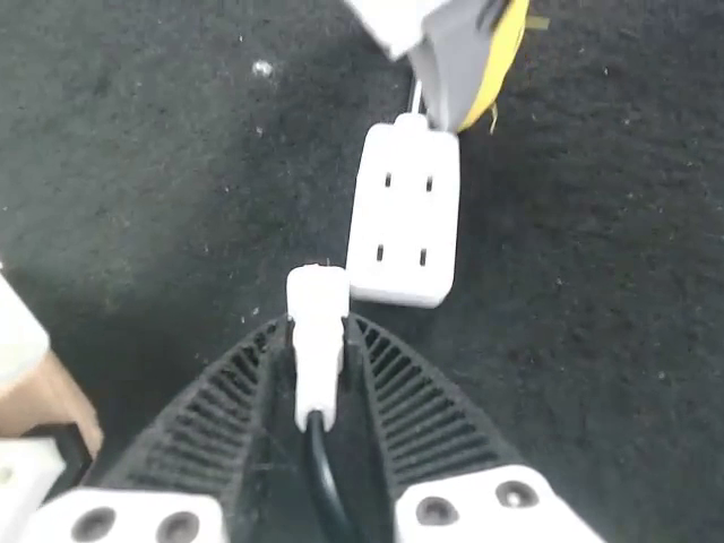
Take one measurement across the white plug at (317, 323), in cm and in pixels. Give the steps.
True size ~ 3.4 cm
Edges: (317, 265), (317, 411)
Size in the image = 411 - 265 = 146 px
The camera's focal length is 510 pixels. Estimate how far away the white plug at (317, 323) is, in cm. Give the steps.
Distance from the camera = focal length * true size / size in the image = 510 * 3.4 / 146 = 11.9 cm
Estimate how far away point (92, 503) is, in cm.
7.3
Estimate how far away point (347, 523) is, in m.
0.103
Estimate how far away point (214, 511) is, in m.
0.072
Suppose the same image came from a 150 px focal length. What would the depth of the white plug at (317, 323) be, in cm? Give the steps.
Distance from the camera = focal length * true size / size in the image = 150 * 3.4 / 146 = 3.5 cm
